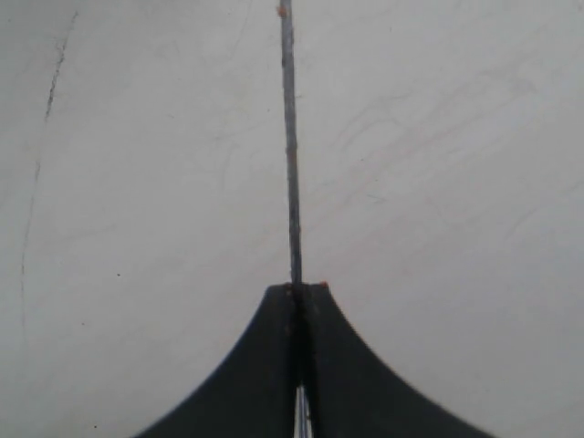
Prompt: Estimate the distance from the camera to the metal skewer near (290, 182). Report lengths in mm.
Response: 231 millimeters

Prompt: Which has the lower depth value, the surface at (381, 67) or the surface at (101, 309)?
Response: The surface at (381, 67)

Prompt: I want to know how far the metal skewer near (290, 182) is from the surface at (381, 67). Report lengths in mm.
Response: 71 millimeters

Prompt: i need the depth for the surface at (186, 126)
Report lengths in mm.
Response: 244 millimeters

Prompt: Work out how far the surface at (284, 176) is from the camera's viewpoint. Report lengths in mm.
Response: 232 millimeters

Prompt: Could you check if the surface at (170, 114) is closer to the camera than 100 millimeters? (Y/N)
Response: N

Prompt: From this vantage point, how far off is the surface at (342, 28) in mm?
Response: 214 millimeters

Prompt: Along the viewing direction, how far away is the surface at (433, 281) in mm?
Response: 217 millimeters

